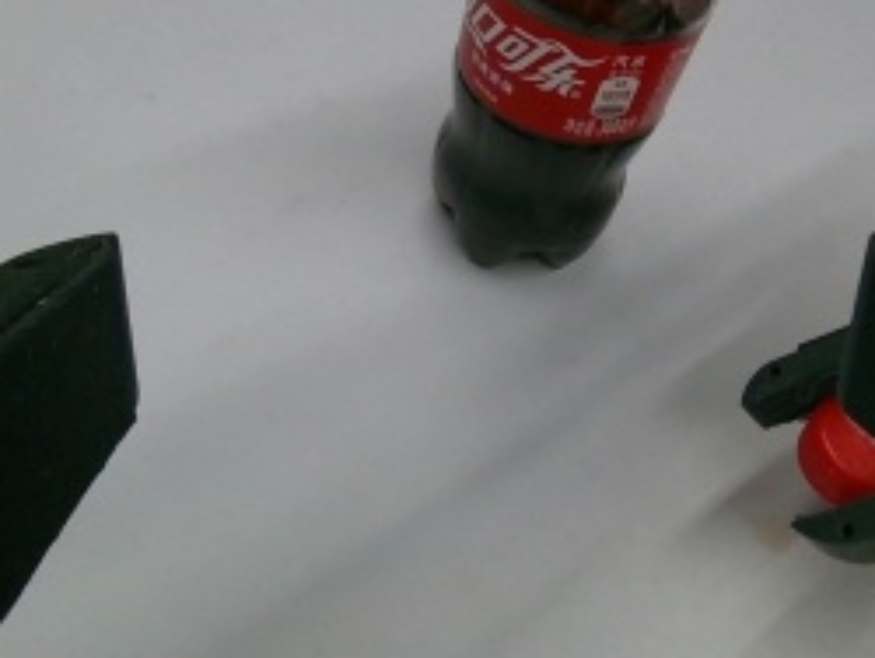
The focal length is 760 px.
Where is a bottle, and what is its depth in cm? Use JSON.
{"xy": [589, 5], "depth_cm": 17.6}
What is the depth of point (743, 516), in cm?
21.1
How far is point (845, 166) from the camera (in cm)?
31.1
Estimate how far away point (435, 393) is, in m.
0.22
